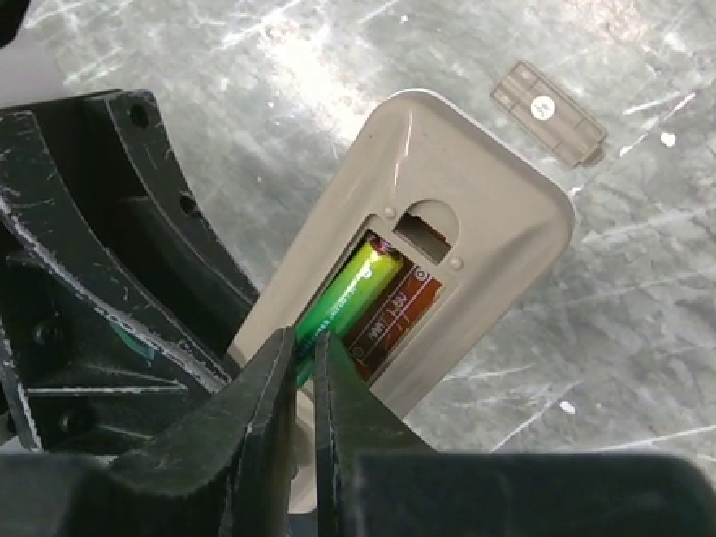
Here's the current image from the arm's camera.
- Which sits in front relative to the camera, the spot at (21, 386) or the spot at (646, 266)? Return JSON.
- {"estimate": "spot at (21, 386)"}
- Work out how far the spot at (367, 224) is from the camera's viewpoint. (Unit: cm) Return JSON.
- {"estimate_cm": 14.1}
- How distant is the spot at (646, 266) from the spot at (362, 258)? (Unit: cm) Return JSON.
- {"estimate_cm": 21.7}
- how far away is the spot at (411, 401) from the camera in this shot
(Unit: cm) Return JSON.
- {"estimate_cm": 15.4}
